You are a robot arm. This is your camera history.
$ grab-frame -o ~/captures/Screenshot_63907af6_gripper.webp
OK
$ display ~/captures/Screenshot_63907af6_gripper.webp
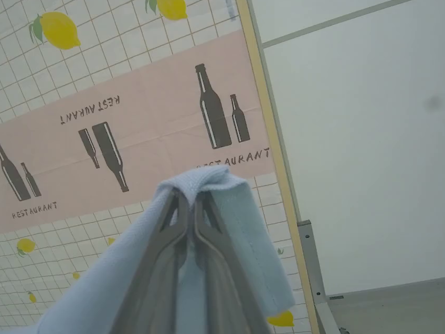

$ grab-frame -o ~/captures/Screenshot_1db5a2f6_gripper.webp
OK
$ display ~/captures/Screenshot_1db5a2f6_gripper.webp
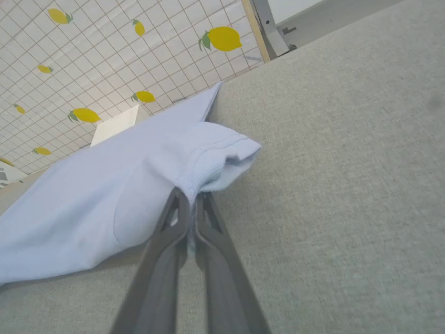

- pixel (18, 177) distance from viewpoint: 1207 mm
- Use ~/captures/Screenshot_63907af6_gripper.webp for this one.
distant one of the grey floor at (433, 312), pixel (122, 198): the grey floor at (433, 312)
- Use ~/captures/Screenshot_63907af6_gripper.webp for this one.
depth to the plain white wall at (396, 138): 751 mm
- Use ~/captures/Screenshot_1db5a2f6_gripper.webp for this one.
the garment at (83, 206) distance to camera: 240 mm
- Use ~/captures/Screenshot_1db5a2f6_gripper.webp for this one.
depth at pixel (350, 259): 173 mm
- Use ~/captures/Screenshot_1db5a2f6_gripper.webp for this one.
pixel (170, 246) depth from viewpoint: 74 mm
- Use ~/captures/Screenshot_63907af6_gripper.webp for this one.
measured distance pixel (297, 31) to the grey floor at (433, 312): 911 mm
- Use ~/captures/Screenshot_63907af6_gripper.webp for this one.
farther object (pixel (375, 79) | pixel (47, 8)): pixel (375, 79)
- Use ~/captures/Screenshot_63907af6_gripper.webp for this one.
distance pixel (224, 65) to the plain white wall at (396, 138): 515 mm
